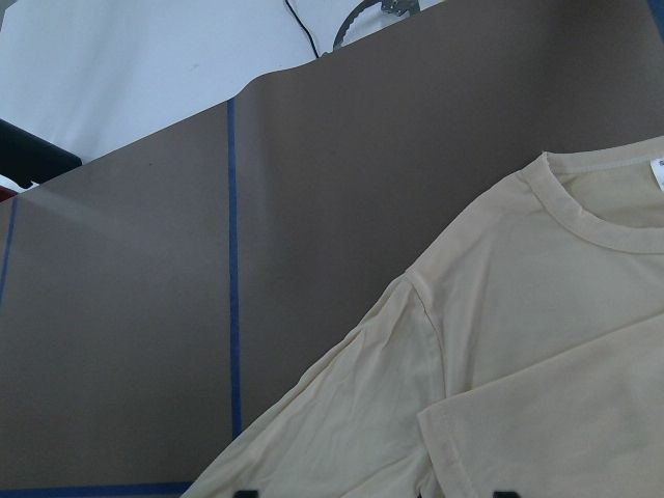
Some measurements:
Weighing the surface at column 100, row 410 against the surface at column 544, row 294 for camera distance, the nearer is the surface at column 544, row 294.
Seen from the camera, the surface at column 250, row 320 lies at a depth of 45 centimetres.
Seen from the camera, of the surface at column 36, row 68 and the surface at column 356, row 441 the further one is the surface at column 36, row 68.
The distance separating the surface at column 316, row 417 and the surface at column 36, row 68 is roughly 103 centimetres.
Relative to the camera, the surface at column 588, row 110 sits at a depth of 36 centimetres.
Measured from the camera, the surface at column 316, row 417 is 39 centimetres away.
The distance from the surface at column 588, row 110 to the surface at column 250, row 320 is 33 centimetres.
